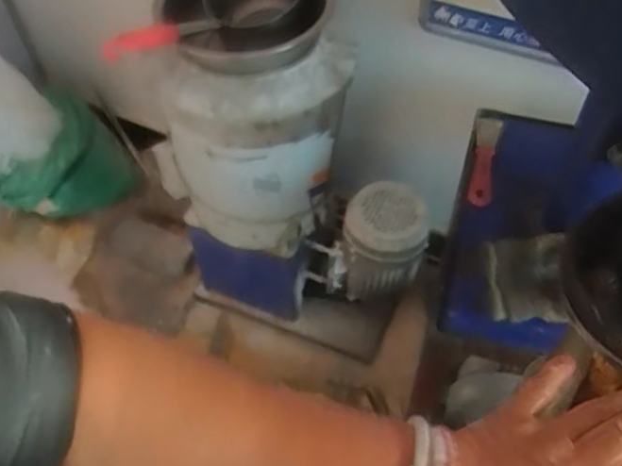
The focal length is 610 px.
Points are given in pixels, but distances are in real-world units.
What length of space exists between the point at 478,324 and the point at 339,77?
1.426 feet

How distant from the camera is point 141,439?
0.29m

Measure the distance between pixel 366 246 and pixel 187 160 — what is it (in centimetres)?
40.4

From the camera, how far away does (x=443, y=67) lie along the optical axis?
1.17 m

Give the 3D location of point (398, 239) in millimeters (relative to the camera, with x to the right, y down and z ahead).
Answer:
(178, 12, 1249)

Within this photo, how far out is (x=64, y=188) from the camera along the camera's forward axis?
1.83 m

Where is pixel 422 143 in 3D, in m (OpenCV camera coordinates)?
(0.245, -0.196, 1.352)

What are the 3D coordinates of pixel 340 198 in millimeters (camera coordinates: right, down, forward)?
(69, -81, 1441)

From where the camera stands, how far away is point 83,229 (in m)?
1.78

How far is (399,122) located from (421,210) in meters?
0.20

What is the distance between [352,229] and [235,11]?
47.3 cm

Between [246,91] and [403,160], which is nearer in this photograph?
[246,91]

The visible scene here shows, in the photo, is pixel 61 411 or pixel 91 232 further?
pixel 91 232

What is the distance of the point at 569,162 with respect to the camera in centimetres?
81.7

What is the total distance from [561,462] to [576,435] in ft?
0.09

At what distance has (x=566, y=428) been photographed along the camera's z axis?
331 mm

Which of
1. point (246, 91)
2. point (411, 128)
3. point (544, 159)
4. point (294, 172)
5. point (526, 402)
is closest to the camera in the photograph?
point (526, 402)

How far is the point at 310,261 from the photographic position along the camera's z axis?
144.6 cm

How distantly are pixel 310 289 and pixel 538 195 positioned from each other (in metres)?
0.77

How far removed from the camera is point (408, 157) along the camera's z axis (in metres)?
1.38

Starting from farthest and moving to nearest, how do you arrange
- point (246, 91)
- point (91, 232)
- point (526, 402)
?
1. point (91, 232)
2. point (246, 91)
3. point (526, 402)

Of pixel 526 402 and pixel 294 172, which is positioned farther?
pixel 294 172

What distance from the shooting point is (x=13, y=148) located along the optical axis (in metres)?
1.63
